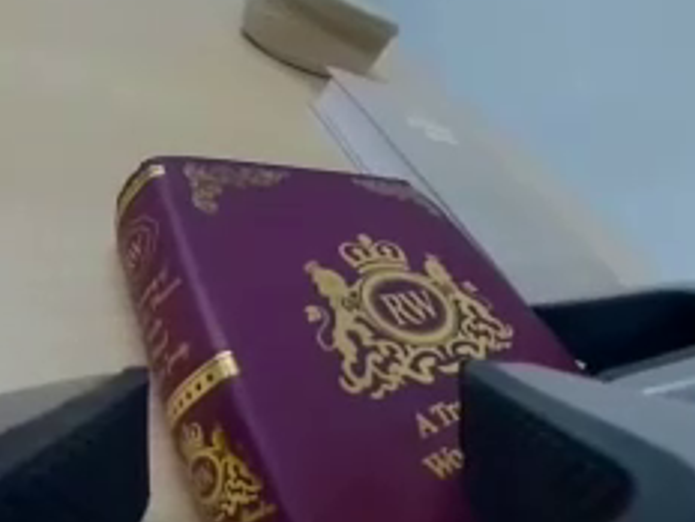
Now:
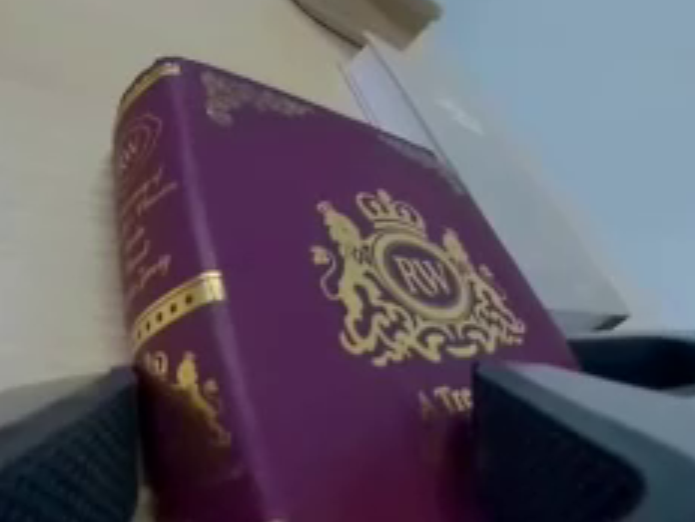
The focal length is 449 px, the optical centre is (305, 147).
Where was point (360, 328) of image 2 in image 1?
[357, 369]
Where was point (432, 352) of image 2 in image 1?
[425, 375]
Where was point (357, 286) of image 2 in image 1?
[350, 332]
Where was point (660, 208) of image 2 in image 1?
[648, 165]
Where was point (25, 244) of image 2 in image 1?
[60, 339]
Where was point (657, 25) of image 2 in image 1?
out of view
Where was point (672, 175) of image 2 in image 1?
[653, 131]
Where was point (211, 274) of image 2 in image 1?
[223, 353]
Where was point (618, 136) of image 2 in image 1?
[594, 104]
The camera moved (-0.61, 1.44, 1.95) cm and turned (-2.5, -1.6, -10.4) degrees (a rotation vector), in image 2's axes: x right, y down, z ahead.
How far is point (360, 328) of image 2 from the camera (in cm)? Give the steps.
Match in image 1: (357, 369)
Lens distortion: too large to triangulate
Depth by eye ≈ 9.6 cm
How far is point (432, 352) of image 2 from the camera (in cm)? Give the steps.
Match in image 1: (425, 375)
Lens distortion: too large to triangulate
Depth by eye ≈ 10.1 cm
